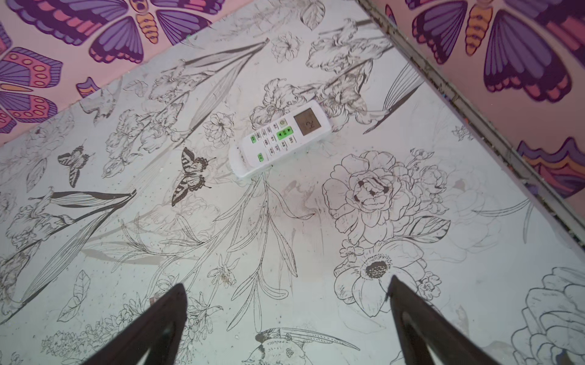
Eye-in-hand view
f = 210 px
**Question:** Along the gripper's pointing direction, would the display located at (307, 122) lie beyond a 0.1 m advance? Reply YES or NO.
**Answer:** YES.

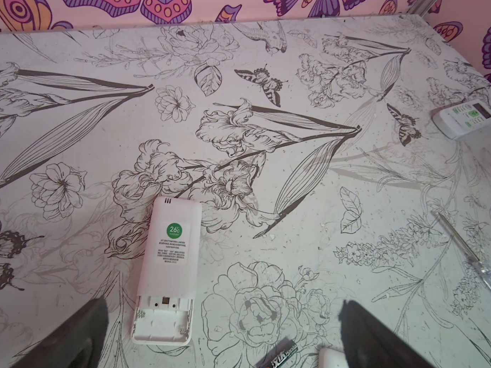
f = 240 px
**Question:** Along the gripper's pointing direction, would the white remote control lie beyond a 0.083 m advance? Reply YES or NO.
**Answer:** YES.

